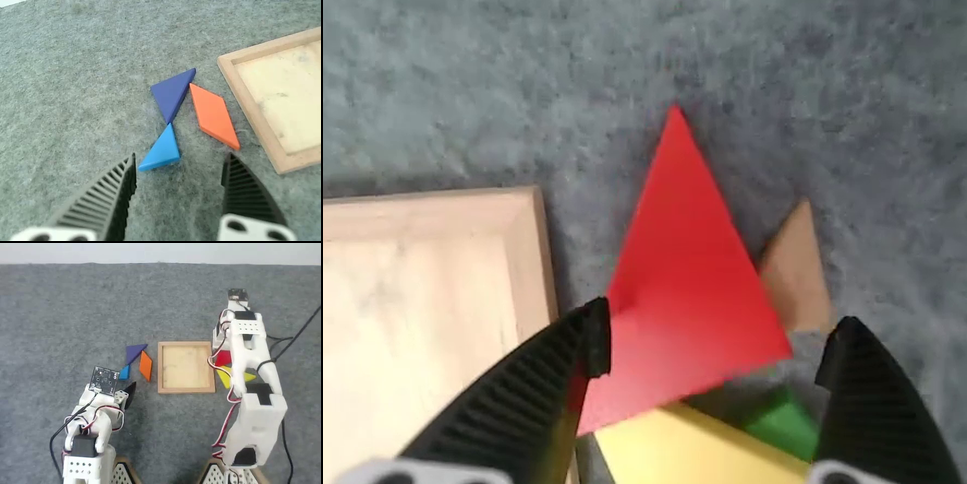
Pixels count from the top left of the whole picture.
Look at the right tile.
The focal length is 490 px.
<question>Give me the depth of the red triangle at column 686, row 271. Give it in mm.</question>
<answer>130 millimetres</answer>
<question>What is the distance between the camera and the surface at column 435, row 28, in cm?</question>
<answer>12.9 centimetres</answer>
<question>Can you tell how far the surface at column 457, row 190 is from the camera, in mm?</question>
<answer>139 millimetres</answer>
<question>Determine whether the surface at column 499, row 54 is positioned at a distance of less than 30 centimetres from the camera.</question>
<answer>yes</answer>
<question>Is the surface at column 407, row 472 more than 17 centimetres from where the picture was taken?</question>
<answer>no</answer>
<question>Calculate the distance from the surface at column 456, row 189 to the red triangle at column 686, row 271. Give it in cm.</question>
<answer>6.8 centimetres</answer>
